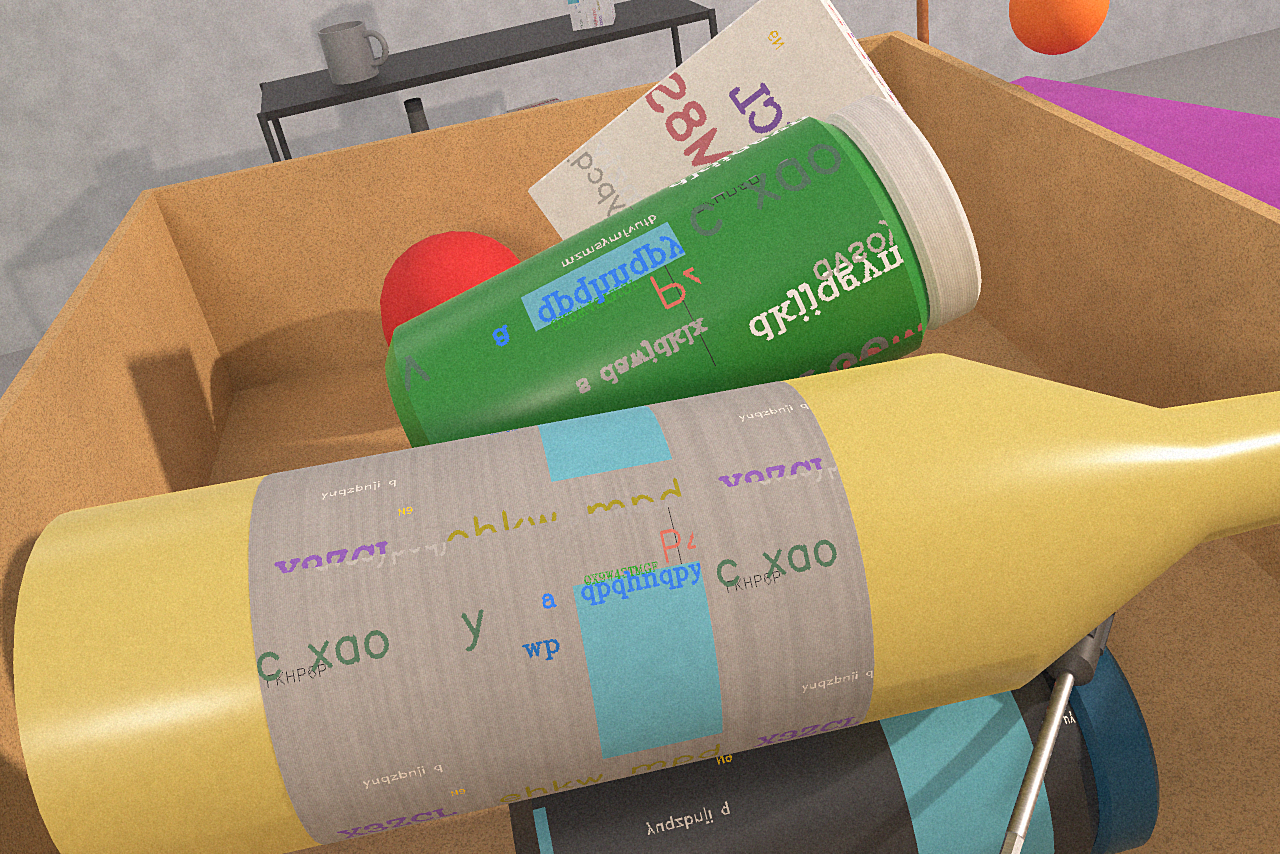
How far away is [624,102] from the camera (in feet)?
1.84

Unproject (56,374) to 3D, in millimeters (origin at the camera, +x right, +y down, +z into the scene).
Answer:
(-208, -19, 386)

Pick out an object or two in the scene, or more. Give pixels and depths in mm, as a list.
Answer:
- jar [706, 286]: 268 mm

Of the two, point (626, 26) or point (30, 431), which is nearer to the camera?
point (30, 431)

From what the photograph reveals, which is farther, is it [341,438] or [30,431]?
[341,438]

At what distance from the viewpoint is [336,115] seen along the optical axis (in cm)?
257.6

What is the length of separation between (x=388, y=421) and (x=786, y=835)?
1.170ft

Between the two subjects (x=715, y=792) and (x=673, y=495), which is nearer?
(x=673, y=495)

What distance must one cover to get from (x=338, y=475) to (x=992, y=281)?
1.273ft

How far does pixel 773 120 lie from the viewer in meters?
0.36

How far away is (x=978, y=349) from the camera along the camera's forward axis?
20.14 inches

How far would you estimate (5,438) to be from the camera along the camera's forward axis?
0.34 m

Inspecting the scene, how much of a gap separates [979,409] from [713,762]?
100mm

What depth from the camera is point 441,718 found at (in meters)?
0.19

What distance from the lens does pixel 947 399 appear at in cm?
21.6

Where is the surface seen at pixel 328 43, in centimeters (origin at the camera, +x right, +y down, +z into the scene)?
(-48.7, -59.9, 168.8)

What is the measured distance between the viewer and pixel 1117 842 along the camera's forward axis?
255 millimetres

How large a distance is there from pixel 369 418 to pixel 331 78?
1.35m
